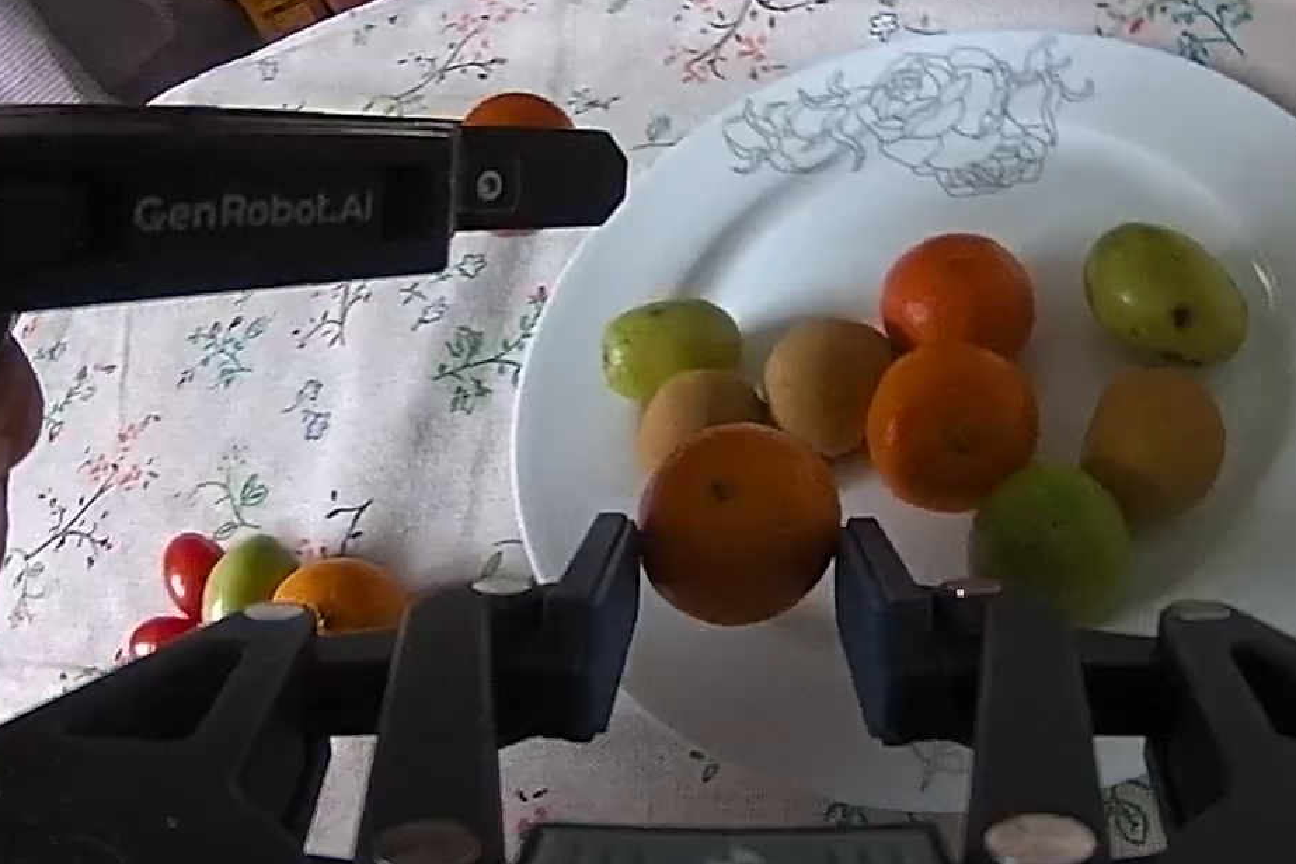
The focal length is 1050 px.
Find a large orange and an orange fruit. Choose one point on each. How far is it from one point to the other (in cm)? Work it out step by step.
Large orange: pixel (951, 285), depth ≈ 20.9 cm
Orange fruit: pixel (741, 514), depth ≈ 14.3 cm
Offset in the image plane ≈ 5.4 cm
Depth offset = 20.9 - 14.3 = 6.6 cm
Total distance = √(offset in the image plane² + depth offset²) = √(5.4² + 6.6²) = 8.5 cm
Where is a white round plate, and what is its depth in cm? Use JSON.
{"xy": [780, 216], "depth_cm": 27.2}
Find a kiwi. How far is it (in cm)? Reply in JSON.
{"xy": [818, 380], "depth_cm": 20.9}
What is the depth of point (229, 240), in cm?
10.9
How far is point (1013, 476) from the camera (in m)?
0.178
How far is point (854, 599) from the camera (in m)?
0.123
